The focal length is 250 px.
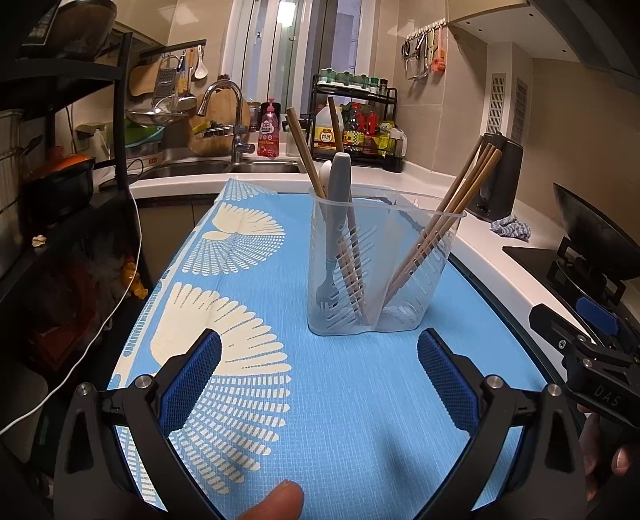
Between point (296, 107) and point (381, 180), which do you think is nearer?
point (381, 180)

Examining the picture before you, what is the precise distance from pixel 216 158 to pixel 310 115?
19.11 inches

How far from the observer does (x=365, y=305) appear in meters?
0.25

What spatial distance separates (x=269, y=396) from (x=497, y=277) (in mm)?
366

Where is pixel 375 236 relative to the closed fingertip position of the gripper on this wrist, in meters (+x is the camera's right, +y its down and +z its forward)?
(0.048, -0.056, 0.080)

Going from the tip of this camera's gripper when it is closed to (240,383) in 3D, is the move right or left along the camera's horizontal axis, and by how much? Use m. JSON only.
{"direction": "left", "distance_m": 0.074}

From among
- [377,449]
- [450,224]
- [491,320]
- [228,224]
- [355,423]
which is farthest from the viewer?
[228,224]

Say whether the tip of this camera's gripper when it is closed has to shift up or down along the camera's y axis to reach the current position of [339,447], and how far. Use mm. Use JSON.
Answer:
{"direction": "down", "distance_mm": 116}

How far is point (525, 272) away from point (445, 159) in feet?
2.06

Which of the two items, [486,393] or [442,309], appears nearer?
[486,393]

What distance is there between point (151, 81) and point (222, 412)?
1.41 metres

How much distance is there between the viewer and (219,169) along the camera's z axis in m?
0.96

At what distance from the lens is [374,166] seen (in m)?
1.04

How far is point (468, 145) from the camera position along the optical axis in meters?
0.78

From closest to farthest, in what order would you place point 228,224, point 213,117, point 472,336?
point 472,336 → point 228,224 → point 213,117

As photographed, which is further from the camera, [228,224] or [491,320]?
[228,224]

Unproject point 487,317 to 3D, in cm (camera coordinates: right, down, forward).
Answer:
(25.4, 8.6, 30.6)

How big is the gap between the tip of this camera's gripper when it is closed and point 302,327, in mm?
150

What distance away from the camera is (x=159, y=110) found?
77.8 cm

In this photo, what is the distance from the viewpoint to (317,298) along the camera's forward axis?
0.803 ft

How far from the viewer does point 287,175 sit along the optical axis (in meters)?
0.71

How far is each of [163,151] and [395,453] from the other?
1362 millimetres

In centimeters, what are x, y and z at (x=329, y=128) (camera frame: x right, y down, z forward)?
(3.7, -56.3, 94.4)

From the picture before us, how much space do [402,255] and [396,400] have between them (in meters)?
0.14

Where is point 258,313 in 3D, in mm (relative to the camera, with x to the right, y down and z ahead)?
(-74, 63, 281)

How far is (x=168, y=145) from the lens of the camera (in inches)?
37.74

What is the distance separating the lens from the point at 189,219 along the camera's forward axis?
2.162 feet
